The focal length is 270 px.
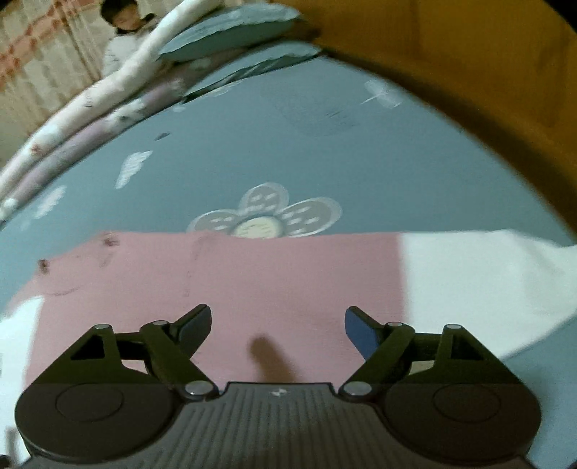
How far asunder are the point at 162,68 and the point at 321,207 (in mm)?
765

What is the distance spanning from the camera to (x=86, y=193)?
18.69 inches

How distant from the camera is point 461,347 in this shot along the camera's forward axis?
7.1 centimetres

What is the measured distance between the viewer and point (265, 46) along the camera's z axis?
638 mm

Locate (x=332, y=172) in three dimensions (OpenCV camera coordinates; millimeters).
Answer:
(58, -82, 283)

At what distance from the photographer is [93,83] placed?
150.5cm

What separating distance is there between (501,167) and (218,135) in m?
0.425

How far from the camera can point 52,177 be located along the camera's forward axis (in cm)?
71.5

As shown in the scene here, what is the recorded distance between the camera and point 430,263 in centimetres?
17.5

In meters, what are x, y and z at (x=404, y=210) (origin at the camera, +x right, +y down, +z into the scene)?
(0.113, -0.033, 0.224)

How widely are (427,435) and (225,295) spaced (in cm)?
18.4

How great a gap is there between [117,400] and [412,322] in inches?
6.45

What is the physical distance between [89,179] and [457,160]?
0.723 metres

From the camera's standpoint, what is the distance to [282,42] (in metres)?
0.634

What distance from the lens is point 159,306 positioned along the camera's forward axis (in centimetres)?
21.7

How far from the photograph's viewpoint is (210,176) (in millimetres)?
344

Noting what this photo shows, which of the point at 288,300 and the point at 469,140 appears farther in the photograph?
the point at 469,140

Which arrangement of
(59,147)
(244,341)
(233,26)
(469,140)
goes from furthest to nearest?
(59,147)
(233,26)
(469,140)
(244,341)

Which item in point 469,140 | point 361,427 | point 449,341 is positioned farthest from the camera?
point 469,140

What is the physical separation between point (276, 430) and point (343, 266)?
0.159 metres

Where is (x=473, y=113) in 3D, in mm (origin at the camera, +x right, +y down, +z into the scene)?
(244, -169, 240)

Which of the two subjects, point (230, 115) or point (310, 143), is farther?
point (230, 115)

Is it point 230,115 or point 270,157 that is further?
point 230,115
